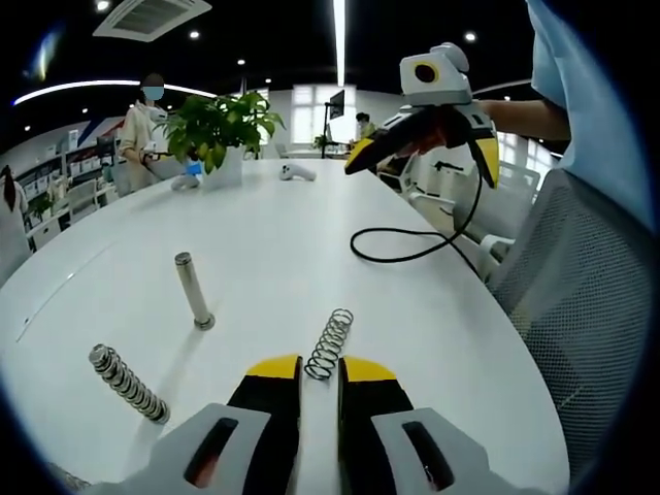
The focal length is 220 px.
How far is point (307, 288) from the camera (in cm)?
18.8
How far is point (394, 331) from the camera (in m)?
0.145
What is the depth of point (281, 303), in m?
0.169
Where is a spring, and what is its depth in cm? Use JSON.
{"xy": [328, 343], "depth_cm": 13.0}
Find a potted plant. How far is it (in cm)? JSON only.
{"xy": [218, 124], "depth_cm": 46.9}
